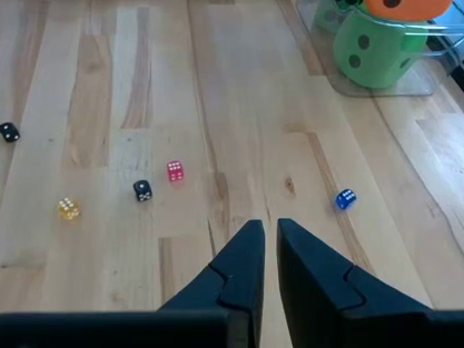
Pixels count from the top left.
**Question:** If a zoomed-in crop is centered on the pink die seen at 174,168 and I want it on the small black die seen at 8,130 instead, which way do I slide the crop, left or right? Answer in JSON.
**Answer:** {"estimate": "left"}

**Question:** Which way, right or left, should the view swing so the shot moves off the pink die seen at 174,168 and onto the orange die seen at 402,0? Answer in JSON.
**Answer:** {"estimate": "right"}

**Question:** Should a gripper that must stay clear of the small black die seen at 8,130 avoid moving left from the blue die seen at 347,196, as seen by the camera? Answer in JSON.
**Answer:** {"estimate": "yes"}

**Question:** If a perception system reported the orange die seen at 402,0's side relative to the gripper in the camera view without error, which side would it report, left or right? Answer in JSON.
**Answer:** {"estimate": "right"}

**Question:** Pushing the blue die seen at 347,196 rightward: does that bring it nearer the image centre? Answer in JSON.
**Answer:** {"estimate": "no"}

